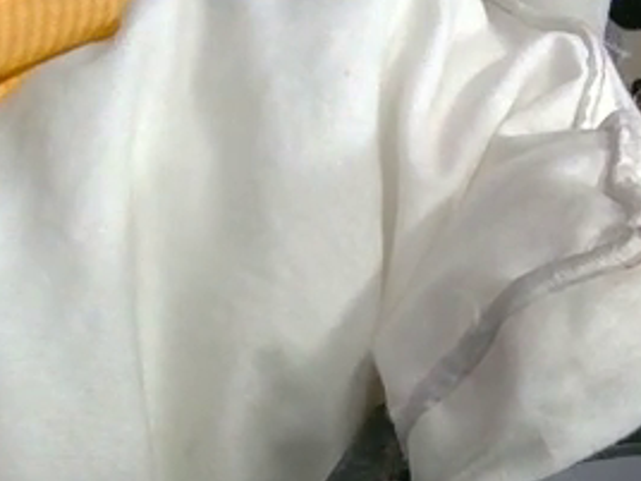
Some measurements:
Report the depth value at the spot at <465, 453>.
11.0 centimetres.
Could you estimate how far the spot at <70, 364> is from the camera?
13.3 centimetres.
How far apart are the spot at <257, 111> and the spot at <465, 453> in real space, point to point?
5.6 centimetres.
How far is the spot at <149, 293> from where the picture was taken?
13.9 centimetres.
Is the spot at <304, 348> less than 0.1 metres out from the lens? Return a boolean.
False
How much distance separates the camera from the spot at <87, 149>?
14.3 centimetres.
